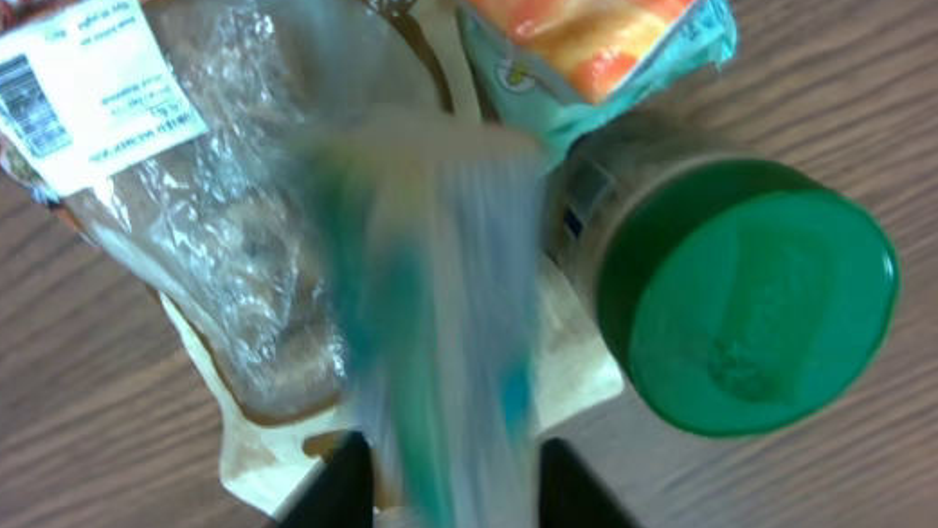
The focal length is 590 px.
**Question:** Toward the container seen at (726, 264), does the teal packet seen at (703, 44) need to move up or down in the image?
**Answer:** down

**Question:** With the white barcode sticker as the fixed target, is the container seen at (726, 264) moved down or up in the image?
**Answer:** up

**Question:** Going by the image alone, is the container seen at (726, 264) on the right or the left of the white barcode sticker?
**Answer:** right

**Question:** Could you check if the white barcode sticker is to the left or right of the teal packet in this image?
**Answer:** left

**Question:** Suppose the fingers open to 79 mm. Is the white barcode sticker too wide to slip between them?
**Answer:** No.

